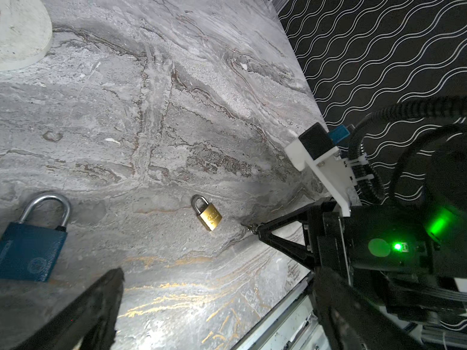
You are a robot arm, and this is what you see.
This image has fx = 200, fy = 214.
(1) Moving the gripper 3.2 inches ahead, are its fingertips left short of the brass padlock at column 210, row 217? Yes or no?
Solution: Yes.
(2) When the blue padlock at column 27, row 251 is moved over to the brass padlock at column 210, row 217, does it end up farther from the camera or closer to it?
Solution: Farther.
(3) To reach the brass padlock at column 210, row 217, which way would the blue padlock at column 27, row 251 need to slide across the image, right or left?
Solution: Right.
